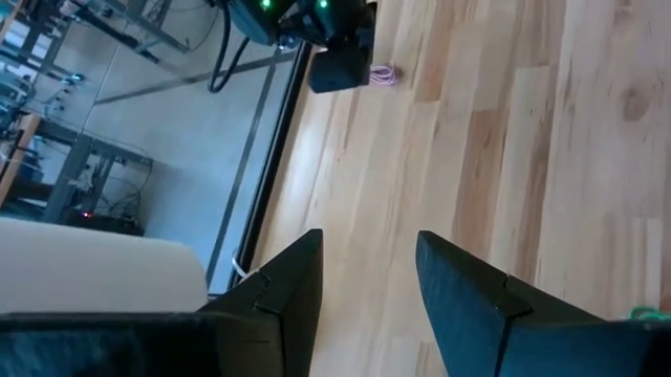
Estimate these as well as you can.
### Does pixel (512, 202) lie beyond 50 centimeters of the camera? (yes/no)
No.

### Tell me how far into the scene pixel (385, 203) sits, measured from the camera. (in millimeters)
451

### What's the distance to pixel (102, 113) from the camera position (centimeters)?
405.3

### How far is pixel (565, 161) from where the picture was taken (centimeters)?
34.2

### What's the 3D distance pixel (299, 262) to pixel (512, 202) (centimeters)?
34.2

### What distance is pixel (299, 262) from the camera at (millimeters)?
79

